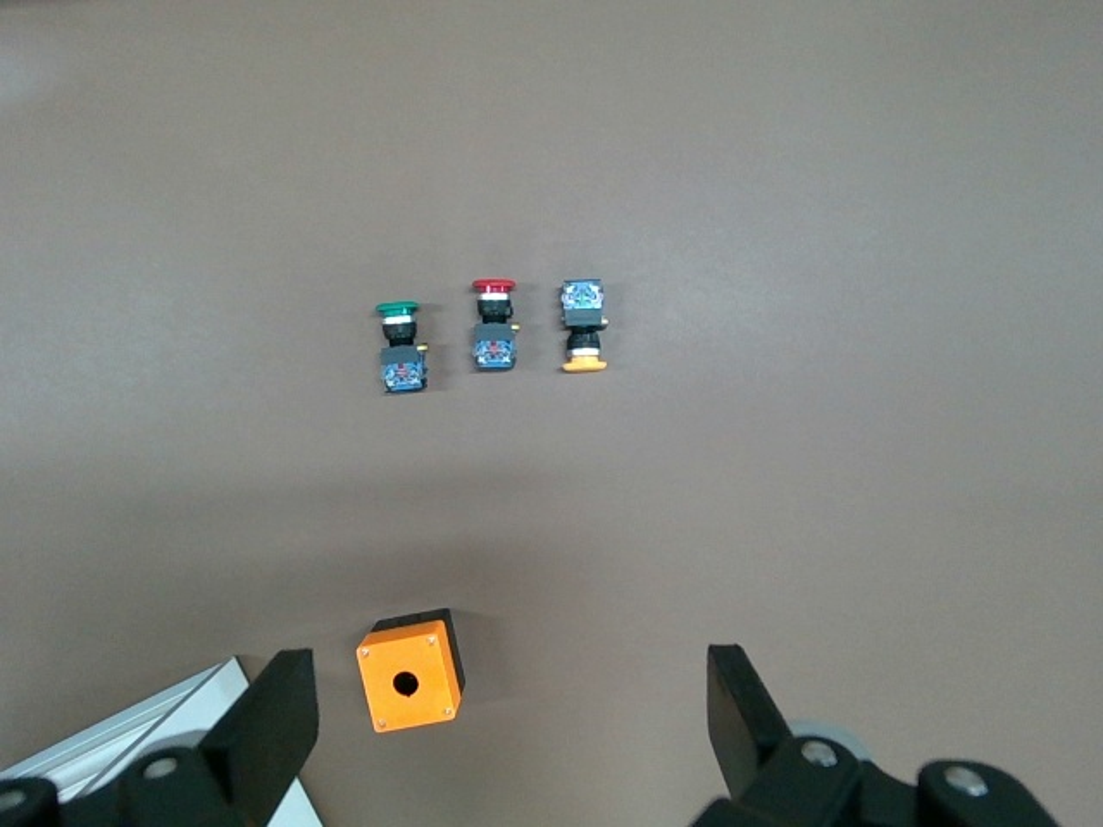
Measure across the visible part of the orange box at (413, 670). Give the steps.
Physical size ~ 8.3 cm
Endpoints: (363, 680), (459, 661)
Size in pixels = sqrt((459 - 363)**2 + (680 - 661)**2) = 98 px
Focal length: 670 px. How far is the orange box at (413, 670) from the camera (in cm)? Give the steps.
Depth = focal length * physical size / size in pixels = 670 * 8.3 / 98 = 56.7 cm
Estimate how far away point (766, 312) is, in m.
0.60
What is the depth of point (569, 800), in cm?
63.9
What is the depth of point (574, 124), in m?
0.59
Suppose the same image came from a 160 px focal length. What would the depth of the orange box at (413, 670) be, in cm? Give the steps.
Depth = focal length * physical size / size in pixels = 160 * 8.3 / 98 = 13.6 cm
